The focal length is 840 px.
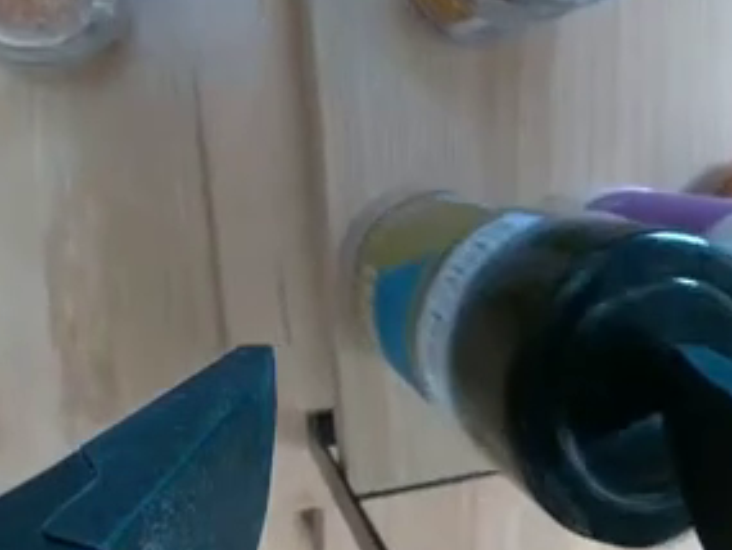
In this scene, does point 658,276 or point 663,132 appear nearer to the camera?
point 658,276

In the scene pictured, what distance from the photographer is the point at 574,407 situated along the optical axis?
0.354 ft

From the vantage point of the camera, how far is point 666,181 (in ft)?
0.734

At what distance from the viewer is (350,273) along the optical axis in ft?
0.660

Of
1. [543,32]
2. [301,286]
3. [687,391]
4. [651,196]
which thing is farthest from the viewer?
[301,286]

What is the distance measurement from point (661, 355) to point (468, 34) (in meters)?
0.113

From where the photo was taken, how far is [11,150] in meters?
0.223

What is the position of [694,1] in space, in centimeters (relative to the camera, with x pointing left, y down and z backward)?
(-8.9, -7.4, -21.7)

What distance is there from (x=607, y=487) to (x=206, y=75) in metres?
0.166

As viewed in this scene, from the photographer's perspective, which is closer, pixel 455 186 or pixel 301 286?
pixel 455 186

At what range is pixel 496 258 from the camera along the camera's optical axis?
4.99 inches

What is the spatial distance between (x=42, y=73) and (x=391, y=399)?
12.6 cm

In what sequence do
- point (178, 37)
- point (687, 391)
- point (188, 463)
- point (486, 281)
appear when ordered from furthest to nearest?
point (178, 37) > point (486, 281) > point (687, 391) > point (188, 463)

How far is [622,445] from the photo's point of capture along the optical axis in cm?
11.1

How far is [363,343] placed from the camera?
0.682 feet

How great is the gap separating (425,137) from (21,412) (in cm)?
13.5

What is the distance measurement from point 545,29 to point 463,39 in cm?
2.3

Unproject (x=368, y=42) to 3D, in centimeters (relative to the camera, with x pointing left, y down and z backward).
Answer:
(-0.1, -5.6, -19.8)

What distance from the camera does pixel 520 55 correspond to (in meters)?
0.207

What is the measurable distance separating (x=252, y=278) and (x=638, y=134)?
0.116 metres

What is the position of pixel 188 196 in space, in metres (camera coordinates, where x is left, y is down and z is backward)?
(0.050, -0.022, -0.237)

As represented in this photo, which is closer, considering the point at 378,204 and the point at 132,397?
the point at 378,204

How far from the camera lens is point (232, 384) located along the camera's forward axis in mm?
93
